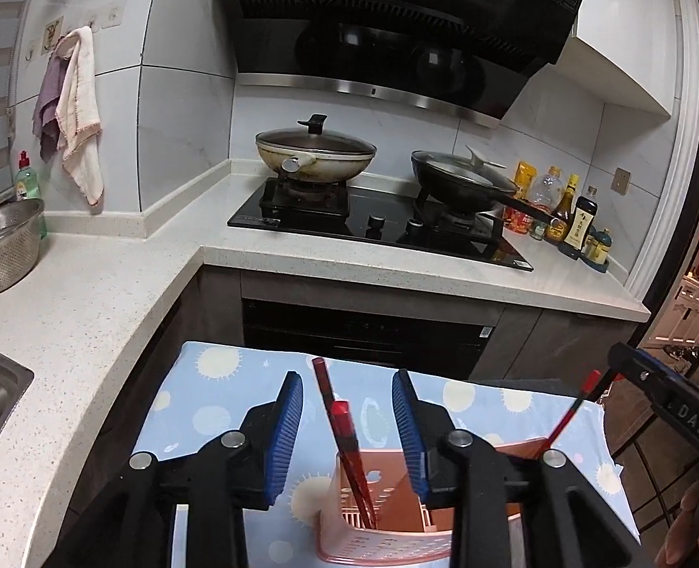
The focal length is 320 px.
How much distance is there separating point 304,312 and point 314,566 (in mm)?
515

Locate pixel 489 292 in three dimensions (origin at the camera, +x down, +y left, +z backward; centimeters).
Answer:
(1.7, -30.3, -64.7)

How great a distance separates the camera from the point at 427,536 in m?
0.150

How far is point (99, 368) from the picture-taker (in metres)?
0.285

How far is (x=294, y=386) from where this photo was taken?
107 mm

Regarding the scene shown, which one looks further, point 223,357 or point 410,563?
point 223,357

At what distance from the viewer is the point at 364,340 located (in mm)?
727

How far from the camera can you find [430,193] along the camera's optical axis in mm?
843

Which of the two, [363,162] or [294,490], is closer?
[294,490]

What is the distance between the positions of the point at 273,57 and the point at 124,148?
57.0cm

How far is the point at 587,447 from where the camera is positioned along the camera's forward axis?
1.173ft

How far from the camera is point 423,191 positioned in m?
0.961

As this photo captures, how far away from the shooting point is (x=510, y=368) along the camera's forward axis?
0.803 m

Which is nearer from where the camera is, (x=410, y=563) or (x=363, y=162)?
(x=410, y=563)

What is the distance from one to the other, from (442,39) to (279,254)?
76.0 centimetres

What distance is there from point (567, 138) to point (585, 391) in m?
1.262

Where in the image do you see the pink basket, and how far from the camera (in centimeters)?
(387,544), 16.7 centimeters

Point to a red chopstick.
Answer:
[346, 441]

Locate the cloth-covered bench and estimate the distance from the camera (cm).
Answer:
(221, 399), 35.8 cm

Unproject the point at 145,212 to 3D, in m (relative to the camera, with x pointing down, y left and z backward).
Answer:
(-0.151, 0.419, -0.550)
